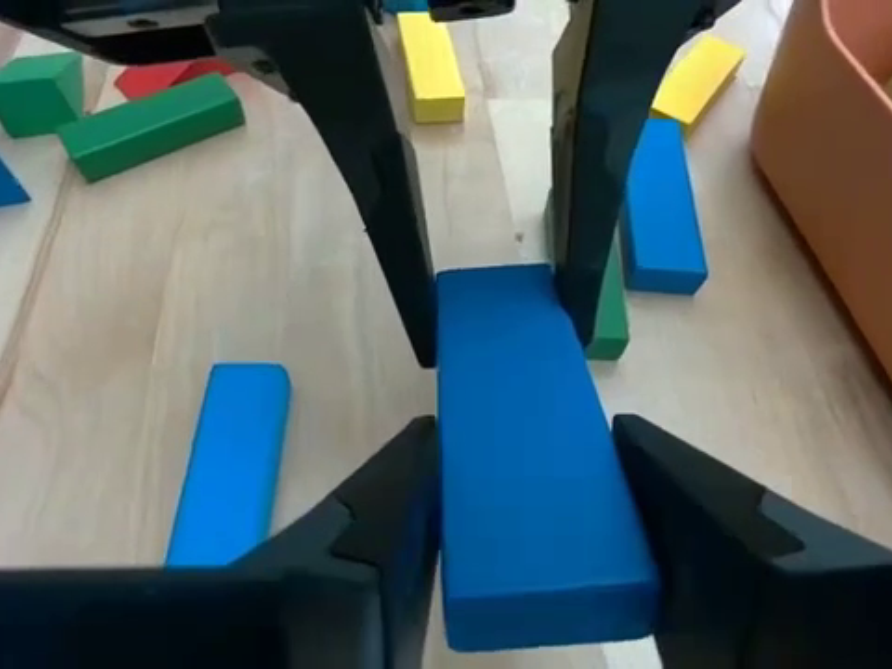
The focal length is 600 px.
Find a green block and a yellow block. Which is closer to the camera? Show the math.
Green block: at (32, 93), depth ≈ 25.7 cm
Yellow block: at (433, 75), depth ≈ 28.7 cm
Comparison: 25.7 < 28.7
Closer to the camera: green block
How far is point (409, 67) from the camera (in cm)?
28.8
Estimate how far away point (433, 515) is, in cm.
8.9
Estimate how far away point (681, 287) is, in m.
0.239
